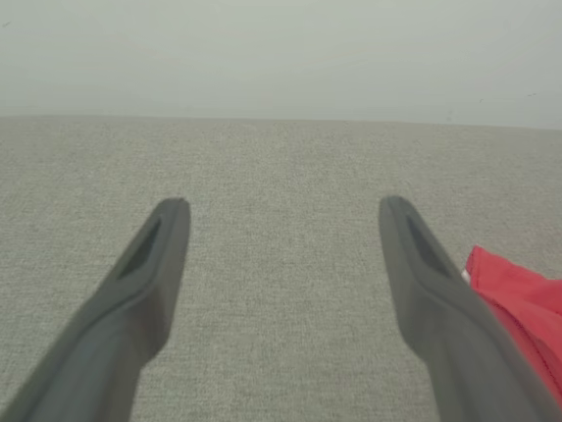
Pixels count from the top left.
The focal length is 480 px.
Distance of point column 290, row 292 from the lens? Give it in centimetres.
Around 27.7 cm.
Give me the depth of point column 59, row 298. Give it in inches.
Point column 59, row 298 sits about 10.6 in away.
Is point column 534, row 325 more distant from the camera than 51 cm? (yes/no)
no
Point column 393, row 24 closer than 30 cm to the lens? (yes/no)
no
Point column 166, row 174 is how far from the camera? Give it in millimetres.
Around 380 mm.
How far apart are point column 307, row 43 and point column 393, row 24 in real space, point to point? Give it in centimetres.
About 11.3 cm apart.
